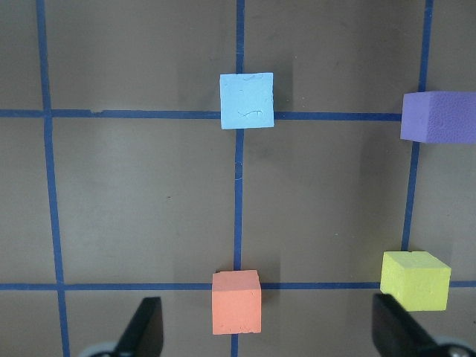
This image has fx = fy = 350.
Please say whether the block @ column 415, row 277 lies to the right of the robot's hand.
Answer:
yes
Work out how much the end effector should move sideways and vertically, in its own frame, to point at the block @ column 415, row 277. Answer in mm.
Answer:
right 208 mm, then down 95 mm
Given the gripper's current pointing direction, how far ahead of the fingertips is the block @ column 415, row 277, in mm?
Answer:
around 264 mm
